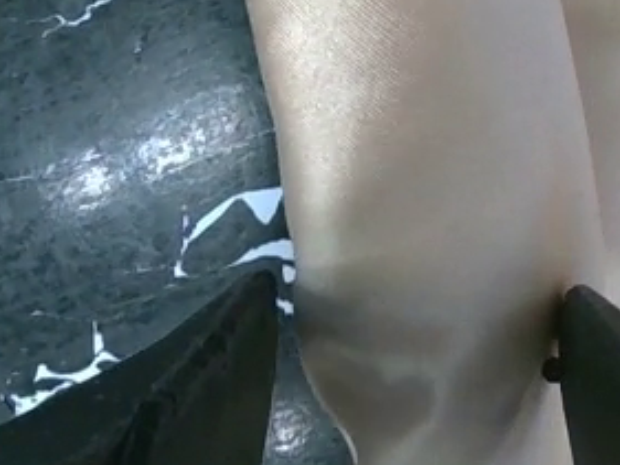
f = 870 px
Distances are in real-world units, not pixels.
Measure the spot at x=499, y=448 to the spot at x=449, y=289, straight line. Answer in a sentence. A string stretched from the spot at x=499, y=448 to the spot at x=449, y=289 would measure 3.0 cm.
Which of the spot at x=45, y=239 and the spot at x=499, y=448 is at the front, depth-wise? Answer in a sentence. Between the spot at x=499, y=448 and the spot at x=45, y=239, the nearer to the camera turns out to be the spot at x=499, y=448.
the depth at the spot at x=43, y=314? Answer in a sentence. Measured from the camera, the spot at x=43, y=314 is 17.8 cm away.
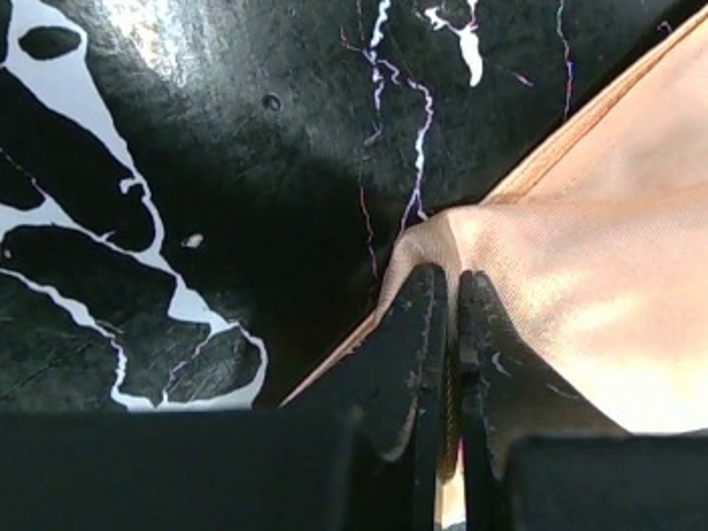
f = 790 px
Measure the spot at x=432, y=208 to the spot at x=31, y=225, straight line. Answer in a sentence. A string stretched from the spot at x=432, y=208 to the spot at x=31, y=225 would measure 7.0 cm.
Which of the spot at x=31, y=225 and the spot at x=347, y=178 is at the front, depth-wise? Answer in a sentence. Between the spot at x=347, y=178 and the spot at x=31, y=225, the nearer to the camera turns out to be the spot at x=31, y=225.
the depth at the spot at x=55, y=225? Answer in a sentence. Measured from the camera, the spot at x=55, y=225 is 12.2 cm away.
